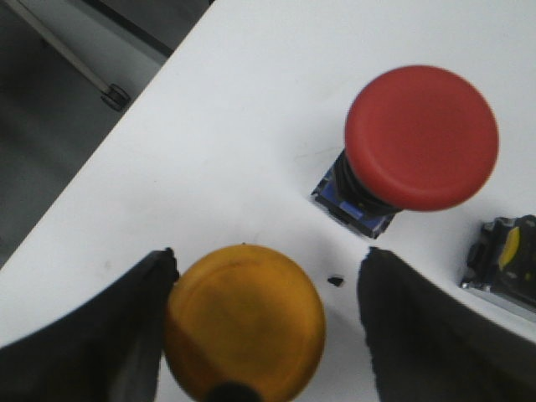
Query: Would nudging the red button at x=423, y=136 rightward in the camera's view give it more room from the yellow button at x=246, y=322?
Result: yes
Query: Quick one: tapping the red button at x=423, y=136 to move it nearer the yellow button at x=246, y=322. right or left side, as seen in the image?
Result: right
